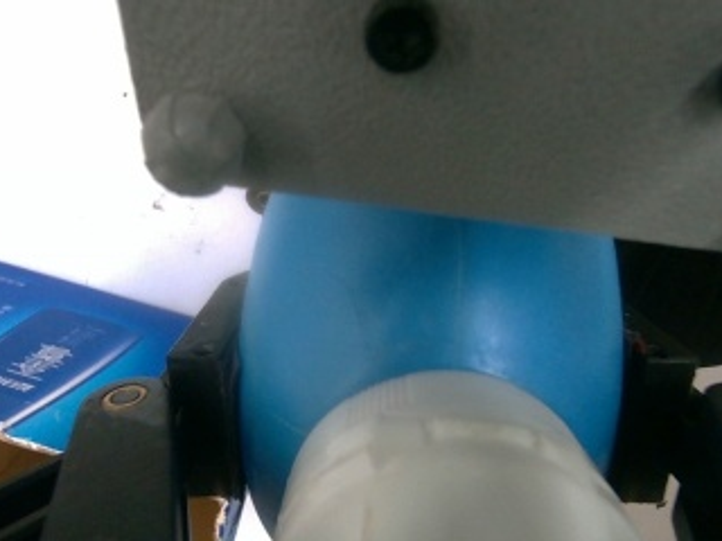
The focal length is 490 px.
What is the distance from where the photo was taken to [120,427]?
6.3 centimetres

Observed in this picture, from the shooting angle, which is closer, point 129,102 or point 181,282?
point 129,102

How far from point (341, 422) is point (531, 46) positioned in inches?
1.71

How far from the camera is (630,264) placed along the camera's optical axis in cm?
44.8

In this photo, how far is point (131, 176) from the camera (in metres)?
0.341

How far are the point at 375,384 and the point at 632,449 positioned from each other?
0.145 feet

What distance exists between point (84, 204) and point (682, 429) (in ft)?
1.233

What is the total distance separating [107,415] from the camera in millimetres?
65

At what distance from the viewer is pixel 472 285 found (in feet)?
0.215

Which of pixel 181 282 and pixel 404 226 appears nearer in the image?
pixel 404 226

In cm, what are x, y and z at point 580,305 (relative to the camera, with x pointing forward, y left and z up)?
(7.1, -3.2, -0.5)

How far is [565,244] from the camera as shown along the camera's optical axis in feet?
0.235

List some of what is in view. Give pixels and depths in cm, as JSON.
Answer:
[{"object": "white cap", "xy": [452, 463], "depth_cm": 4.7}]

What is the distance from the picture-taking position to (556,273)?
0.070 meters

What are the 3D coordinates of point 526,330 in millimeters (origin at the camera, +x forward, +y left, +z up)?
(67, -22, -8)

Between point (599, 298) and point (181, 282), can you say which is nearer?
point (599, 298)

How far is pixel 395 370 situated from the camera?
6.4 cm

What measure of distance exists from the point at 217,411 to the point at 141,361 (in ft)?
0.819
